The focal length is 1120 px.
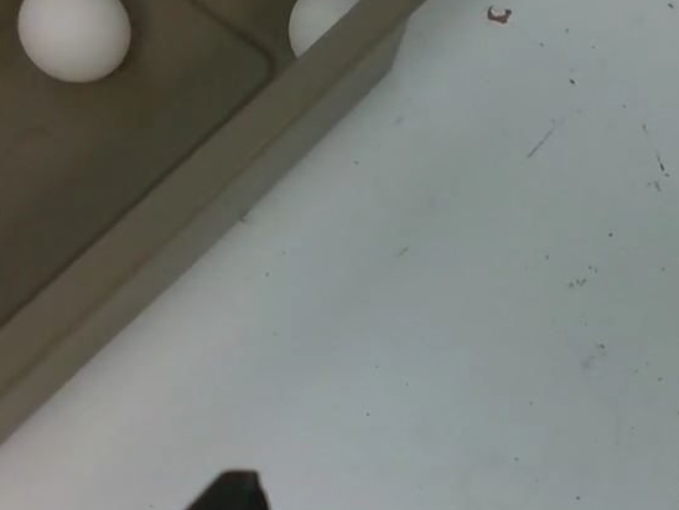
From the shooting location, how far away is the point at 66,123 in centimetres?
45.8

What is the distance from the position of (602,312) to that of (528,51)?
0.123m

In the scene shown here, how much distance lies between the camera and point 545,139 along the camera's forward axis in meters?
0.446

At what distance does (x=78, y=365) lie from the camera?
1.297 ft

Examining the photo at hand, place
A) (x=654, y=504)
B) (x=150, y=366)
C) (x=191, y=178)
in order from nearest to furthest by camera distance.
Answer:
(x=191, y=178) < (x=654, y=504) < (x=150, y=366)

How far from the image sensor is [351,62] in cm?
35.8

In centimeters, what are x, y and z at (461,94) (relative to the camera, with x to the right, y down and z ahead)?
(5.0, -6.6, 45.8)

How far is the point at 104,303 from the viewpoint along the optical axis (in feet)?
1.057

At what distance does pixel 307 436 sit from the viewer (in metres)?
0.394

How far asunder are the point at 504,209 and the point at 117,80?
0.166 m

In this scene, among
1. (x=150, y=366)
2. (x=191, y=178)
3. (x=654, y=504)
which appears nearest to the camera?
(x=191, y=178)

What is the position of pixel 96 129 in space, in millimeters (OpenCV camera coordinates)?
(-95, -49, 456)

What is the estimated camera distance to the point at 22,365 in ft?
1.026

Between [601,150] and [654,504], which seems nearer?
[654,504]

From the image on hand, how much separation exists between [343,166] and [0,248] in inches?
5.18

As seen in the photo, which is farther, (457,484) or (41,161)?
(41,161)

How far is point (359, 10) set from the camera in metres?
0.364

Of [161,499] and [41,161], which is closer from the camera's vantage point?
[161,499]

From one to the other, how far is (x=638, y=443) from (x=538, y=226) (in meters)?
0.093

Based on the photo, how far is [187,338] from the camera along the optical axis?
0.415 m

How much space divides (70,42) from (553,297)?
0.685 feet

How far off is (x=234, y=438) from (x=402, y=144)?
136 millimetres

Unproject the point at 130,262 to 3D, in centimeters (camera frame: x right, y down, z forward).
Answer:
(-5.9, 0.2, 32.6)
